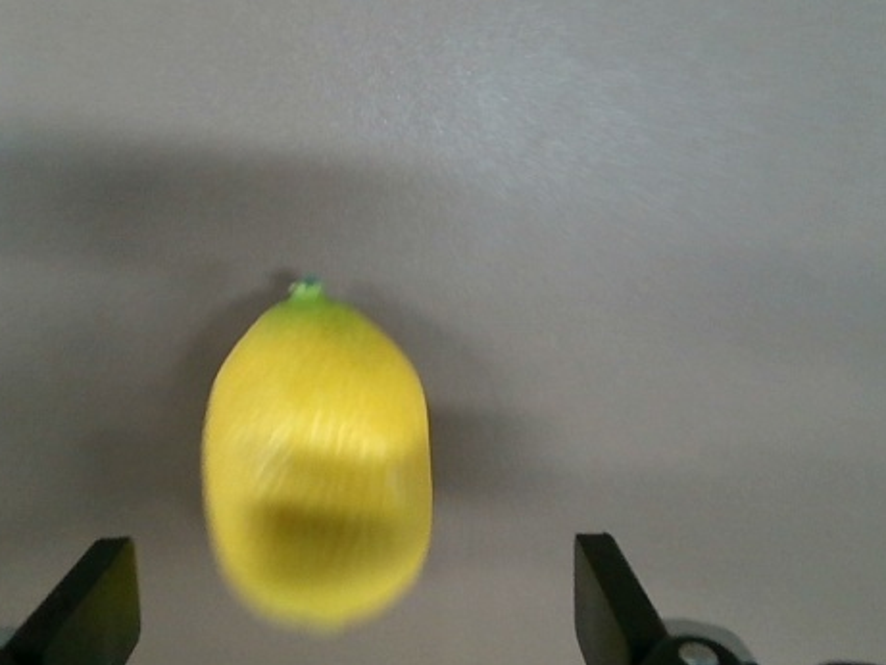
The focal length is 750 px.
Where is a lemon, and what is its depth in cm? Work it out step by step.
Pixel: (314, 443)
Edge pixels: (201, 462), (428, 448)
Apparent size = sqrt((428 - 201)**2 + (462 - 448)**2) = 227 px
Real size ~ 5.7 cm
Depth = focal length * real size / apparent size = 750 * 5.7 / 227 = 18.8 cm
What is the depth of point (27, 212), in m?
0.22
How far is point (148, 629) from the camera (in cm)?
24.0
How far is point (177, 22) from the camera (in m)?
0.21
